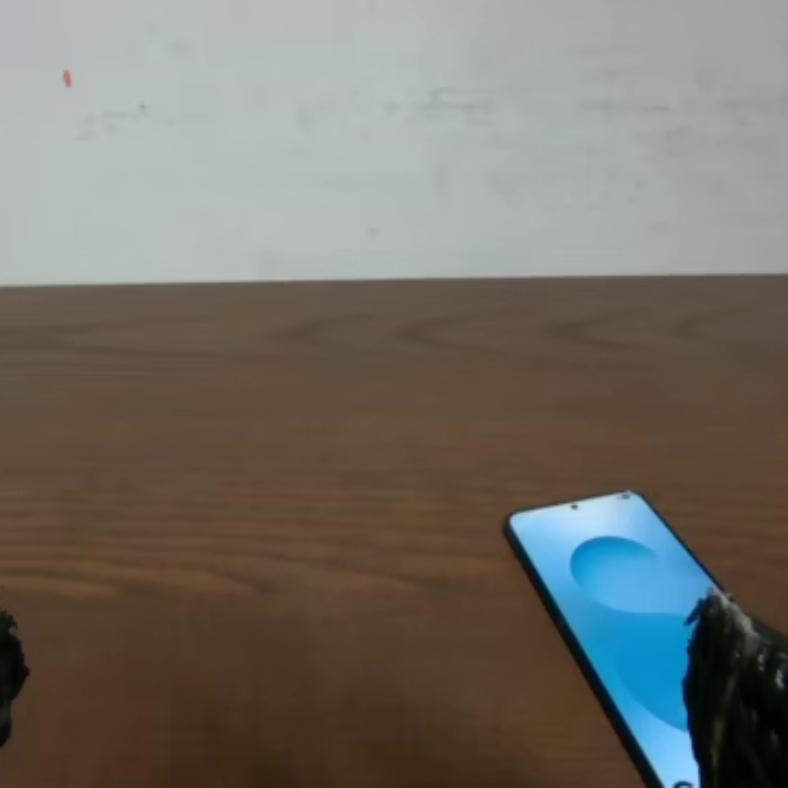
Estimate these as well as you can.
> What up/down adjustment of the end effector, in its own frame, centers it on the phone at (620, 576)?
0.137 metres down.
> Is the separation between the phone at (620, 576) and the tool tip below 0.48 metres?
Yes.
